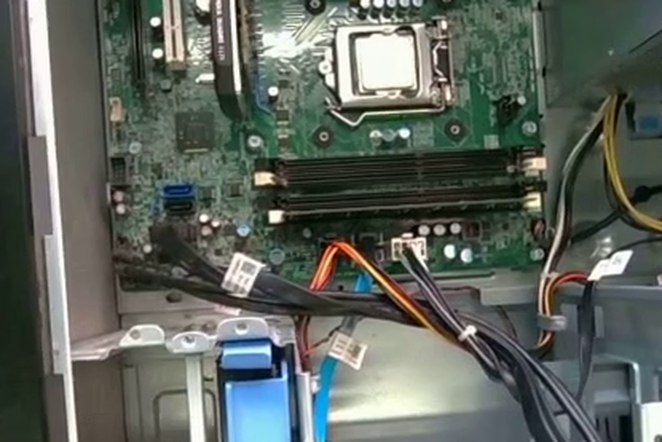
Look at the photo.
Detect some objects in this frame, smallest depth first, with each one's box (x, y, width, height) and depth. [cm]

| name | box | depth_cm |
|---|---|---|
| black RAM slot | [278, 152, 237, 39] | 34.9 |
| black RAM slot | [279, 185, 244, 37] | 35.2 |
| silver CPU processor | [321, 19, 132, 105] | 35.3 |

